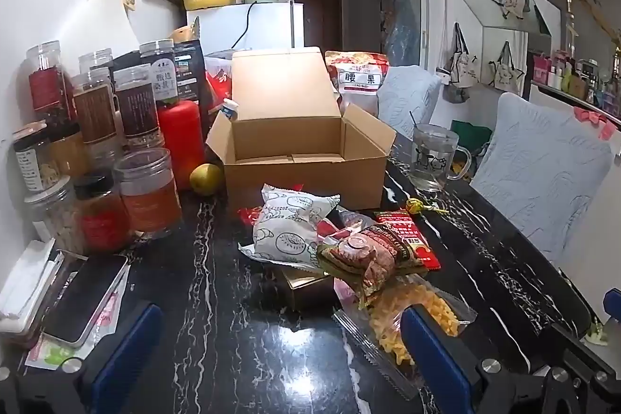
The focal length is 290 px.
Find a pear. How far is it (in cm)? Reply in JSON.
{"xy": [206, 179], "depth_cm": 45.9}
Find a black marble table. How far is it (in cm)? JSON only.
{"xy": [232, 363], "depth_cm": 23.1}
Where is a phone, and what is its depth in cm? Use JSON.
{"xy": [87, 302], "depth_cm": 27.1}
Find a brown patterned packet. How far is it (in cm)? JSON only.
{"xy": [374, 258], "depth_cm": 23.5}
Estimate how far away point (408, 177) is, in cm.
53.1
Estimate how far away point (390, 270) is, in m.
0.232
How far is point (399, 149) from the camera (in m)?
0.666
